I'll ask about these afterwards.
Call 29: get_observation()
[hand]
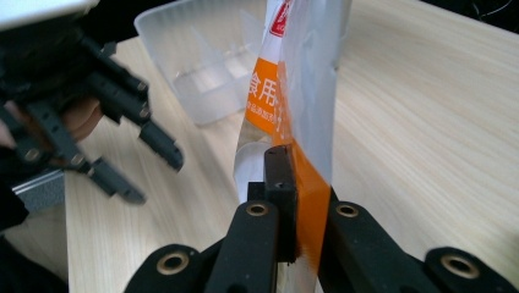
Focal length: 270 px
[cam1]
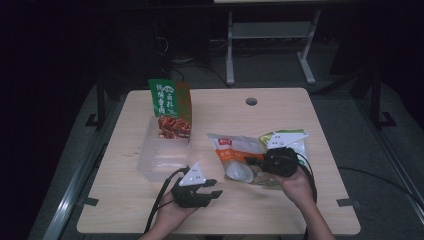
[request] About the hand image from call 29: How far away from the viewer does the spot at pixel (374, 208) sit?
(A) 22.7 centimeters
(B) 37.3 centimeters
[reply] A
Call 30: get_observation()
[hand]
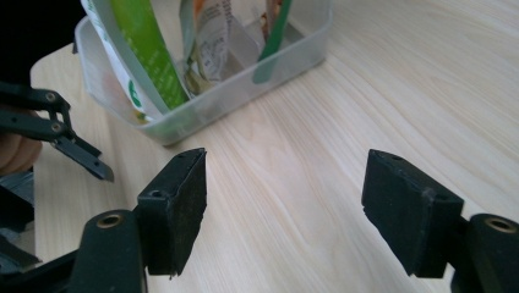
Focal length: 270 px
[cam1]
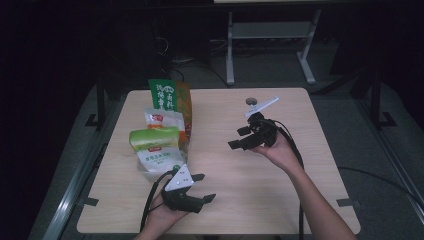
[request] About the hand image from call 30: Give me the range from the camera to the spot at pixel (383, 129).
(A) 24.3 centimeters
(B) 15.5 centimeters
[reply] A
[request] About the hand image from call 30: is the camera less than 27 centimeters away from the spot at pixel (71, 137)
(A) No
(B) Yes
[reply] B
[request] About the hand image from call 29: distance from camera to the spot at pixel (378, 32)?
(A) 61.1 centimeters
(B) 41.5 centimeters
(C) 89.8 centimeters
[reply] B
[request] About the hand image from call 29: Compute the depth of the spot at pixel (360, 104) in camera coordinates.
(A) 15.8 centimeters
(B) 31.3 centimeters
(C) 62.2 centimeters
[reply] B
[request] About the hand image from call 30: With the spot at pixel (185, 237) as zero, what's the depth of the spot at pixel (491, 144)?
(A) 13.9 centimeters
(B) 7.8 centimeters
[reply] A
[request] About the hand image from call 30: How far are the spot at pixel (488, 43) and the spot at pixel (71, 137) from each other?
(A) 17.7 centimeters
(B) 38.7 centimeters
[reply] B
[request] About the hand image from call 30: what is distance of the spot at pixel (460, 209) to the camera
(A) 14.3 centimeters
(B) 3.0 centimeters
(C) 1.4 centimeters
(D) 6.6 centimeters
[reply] D
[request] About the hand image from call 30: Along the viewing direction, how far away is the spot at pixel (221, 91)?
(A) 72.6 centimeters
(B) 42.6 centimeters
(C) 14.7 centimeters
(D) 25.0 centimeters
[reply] D
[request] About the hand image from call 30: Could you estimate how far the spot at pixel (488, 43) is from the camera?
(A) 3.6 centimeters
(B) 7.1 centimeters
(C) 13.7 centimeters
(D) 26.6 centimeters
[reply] D
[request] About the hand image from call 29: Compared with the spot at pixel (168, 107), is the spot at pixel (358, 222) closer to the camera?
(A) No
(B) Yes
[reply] B
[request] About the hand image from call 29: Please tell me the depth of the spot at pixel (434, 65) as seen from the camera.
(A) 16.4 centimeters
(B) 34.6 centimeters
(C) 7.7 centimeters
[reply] B
